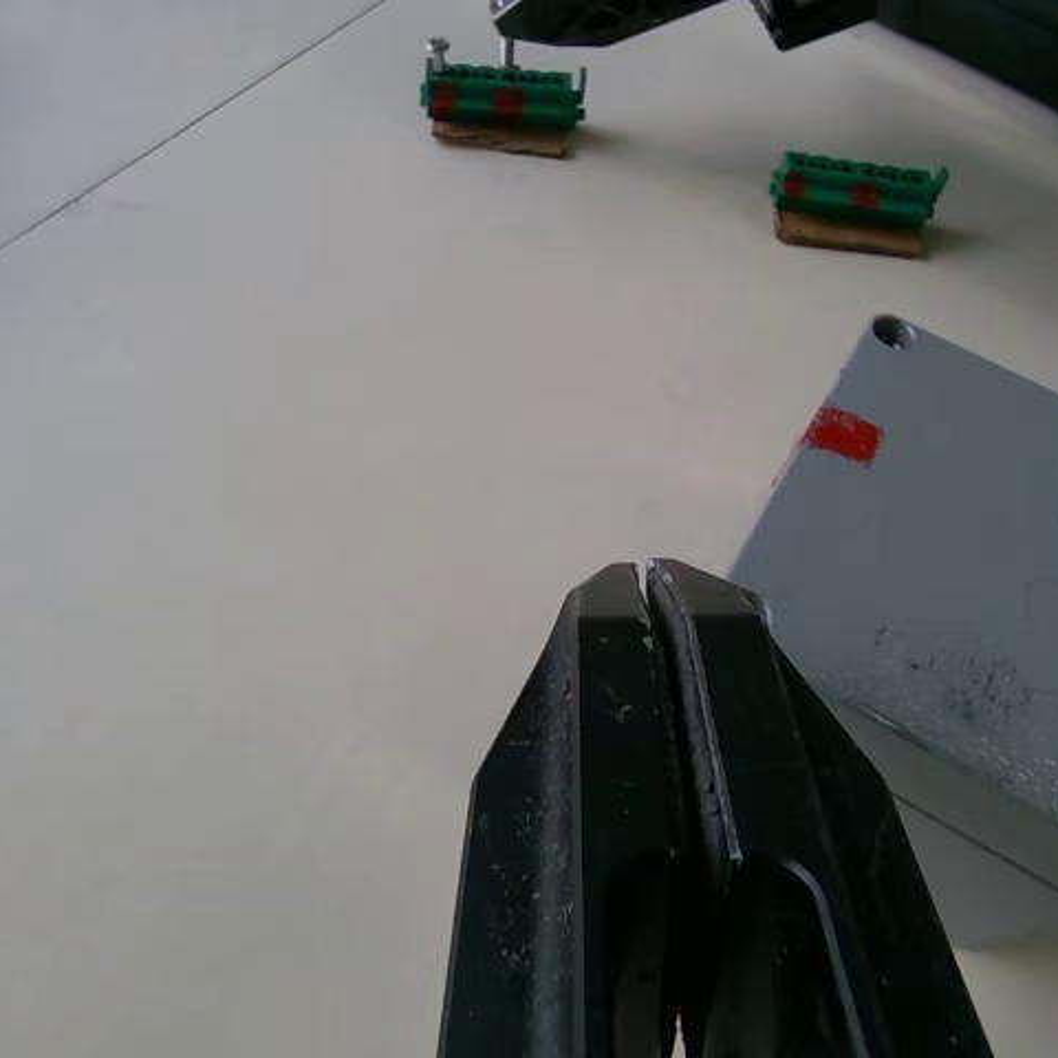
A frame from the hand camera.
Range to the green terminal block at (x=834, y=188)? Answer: 9.6 in
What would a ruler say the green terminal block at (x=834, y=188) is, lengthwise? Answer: 1.8 in
